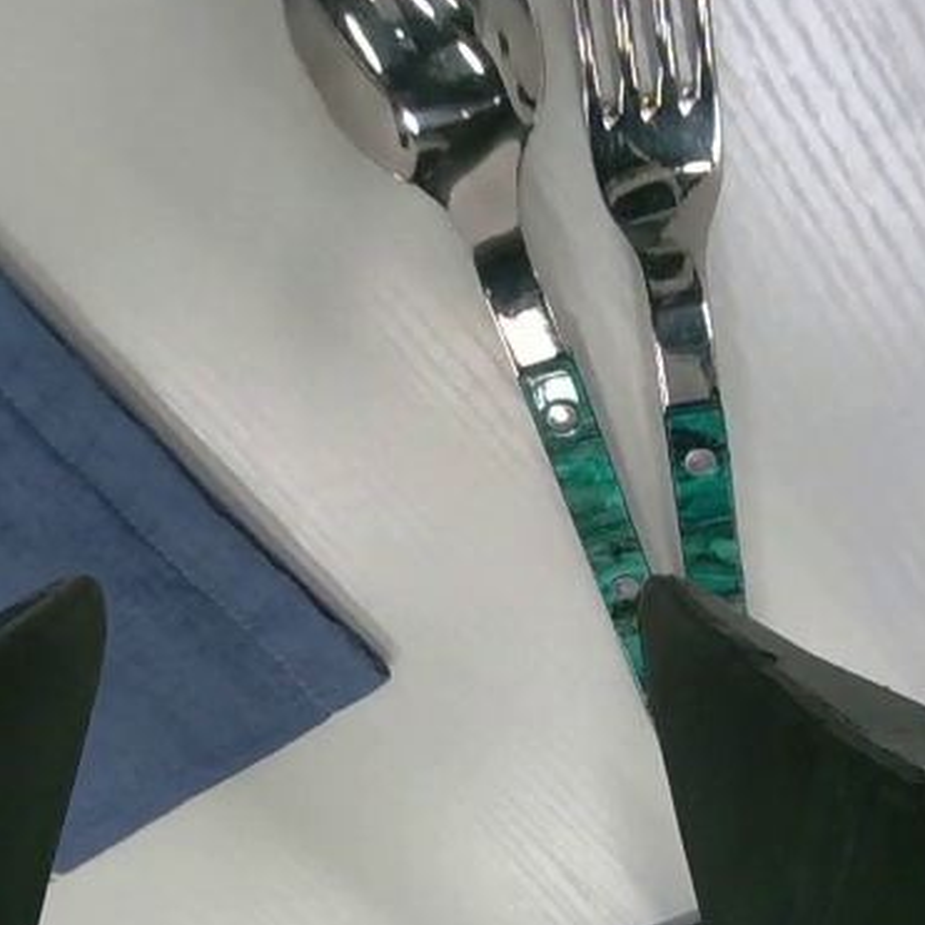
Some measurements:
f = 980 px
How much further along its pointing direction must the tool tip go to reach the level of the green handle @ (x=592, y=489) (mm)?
49
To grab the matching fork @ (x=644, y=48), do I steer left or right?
right
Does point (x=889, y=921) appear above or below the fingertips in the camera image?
below
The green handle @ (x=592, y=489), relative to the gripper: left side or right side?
right
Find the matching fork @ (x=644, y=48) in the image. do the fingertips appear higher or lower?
lower
